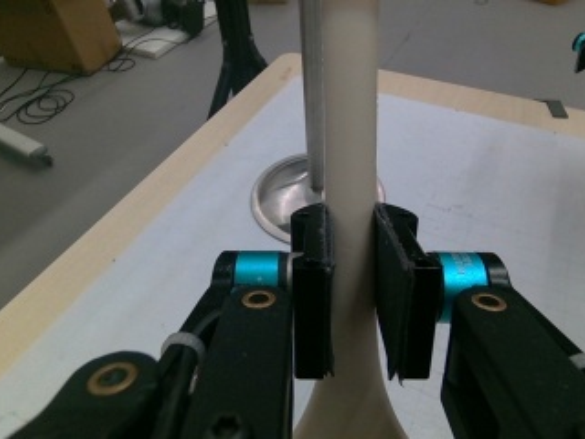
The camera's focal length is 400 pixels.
What distance separates the surface at (79,72) from the camera, in m? -> 2.01 meters
Find the distance between the surface at (141,86) and the camera. Answer in m. -> 1.90 meters
Pick the nearer of the surface at (470,70) and the surface at (139,213). -> the surface at (139,213)
Determine whether the surface at (136,92) is positioned at a distance of less than 3 meters from the camera. -> yes
For this image, is the surface at (525,346) less than 0.02 meters away from the camera? -> no
The surface at (79,72) to the surface at (470,70), how far, in m? -> 1.92 meters
The surface at (351,194) — depth, in m? -> 0.09 meters
